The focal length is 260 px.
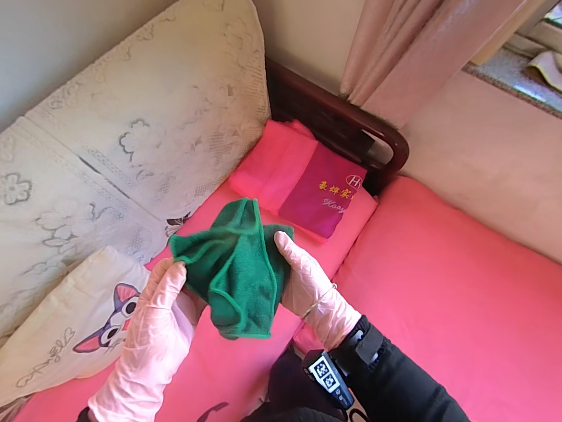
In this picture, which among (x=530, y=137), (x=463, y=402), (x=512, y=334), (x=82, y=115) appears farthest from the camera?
(x=512, y=334)

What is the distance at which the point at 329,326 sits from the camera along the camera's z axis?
33.7cm

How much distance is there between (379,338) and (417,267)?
0.712m

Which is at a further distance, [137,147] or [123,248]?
[123,248]

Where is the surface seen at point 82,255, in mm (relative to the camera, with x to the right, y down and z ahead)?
(-474, 107, 611)

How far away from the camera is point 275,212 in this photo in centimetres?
89.8

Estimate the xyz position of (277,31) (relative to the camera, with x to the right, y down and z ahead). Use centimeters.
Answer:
(-1.2, -60.9, 86.6)

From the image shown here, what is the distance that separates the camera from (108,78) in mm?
537

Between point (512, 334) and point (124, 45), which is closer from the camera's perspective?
point (124, 45)

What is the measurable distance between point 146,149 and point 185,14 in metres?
0.334

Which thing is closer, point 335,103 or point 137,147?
point 137,147

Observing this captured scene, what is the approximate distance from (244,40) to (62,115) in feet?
1.539

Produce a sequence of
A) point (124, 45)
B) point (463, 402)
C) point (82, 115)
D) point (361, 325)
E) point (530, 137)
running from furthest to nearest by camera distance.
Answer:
point (463, 402) > point (530, 137) > point (124, 45) > point (82, 115) > point (361, 325)

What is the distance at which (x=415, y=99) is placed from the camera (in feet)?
2.233

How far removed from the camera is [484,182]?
891mm

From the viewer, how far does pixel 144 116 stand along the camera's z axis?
1.859 ft

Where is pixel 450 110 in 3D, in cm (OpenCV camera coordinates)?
(50.1, -29.6, 75.5)

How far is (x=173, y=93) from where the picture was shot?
59.2cm

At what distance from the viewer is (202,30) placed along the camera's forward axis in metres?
0.601

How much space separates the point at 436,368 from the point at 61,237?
108.3 centimetres

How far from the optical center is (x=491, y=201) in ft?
3.043

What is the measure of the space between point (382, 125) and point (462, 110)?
217mm

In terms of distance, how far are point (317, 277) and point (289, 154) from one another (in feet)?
2.087
